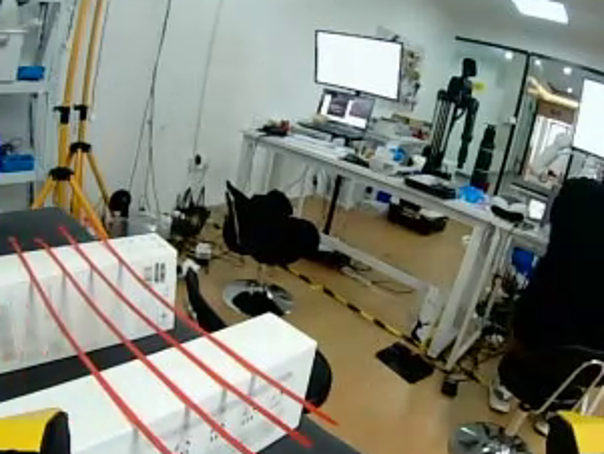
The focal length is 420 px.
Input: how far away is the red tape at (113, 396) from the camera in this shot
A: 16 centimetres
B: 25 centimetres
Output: B
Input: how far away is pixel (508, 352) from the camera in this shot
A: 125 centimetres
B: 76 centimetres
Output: A
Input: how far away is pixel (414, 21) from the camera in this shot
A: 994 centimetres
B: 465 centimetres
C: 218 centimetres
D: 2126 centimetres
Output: B
